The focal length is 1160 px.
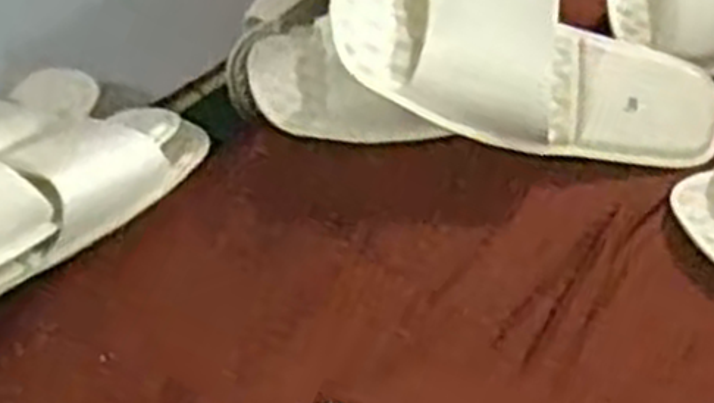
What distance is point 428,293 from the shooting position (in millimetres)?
679

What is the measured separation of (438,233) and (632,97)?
170mm

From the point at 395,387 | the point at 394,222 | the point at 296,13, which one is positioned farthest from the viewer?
the point at 296,13

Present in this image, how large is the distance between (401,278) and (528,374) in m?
0.094

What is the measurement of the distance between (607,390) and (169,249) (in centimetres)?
26.6

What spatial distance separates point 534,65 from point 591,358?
0.191 m

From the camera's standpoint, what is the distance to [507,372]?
25.62 inches

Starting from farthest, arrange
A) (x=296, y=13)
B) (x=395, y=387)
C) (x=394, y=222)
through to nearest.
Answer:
(x=296, y=13) > (x=394, y=222) > (x=395, y=387)

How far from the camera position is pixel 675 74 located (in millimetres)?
780

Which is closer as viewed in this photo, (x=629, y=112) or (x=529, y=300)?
(x=529, y=300)

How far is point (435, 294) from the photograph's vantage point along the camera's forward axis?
0.679 metres

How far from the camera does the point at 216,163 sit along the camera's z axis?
0.768m

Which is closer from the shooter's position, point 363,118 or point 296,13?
point 363,118

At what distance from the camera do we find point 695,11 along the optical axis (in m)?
0.788

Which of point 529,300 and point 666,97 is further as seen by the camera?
point 666,97

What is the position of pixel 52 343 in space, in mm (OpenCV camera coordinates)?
(-163, 77, 668)

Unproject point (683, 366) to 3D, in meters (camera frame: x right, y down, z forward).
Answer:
(0.190, 0.097, 0.660)

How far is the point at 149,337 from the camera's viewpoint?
0.657m

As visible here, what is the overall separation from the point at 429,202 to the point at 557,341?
0.126 m

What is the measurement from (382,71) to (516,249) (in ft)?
0.453

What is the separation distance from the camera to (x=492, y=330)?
66.7 centimetres

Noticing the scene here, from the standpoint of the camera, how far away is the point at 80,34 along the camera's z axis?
102.4 centimetres

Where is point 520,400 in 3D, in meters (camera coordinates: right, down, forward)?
(0.091, 0.111, 0.640)
